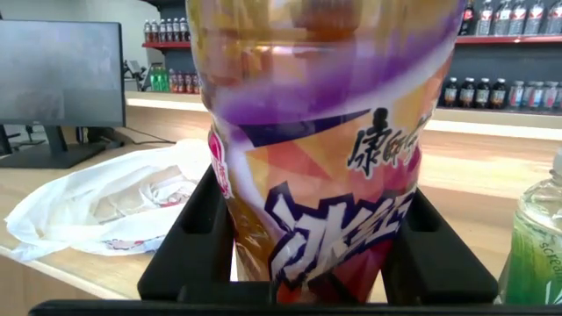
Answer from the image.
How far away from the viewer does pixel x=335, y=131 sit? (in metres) 0.061m
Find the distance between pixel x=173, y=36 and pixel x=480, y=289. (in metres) 2.507m
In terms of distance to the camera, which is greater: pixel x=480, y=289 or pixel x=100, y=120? pixel x=100, y=120
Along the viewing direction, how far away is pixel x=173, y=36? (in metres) 2.209m
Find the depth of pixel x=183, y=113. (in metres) 0.861m
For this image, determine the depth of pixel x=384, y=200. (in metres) 0.072m
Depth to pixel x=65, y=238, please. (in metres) 0.403m
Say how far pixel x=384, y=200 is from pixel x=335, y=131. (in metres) 0.025m
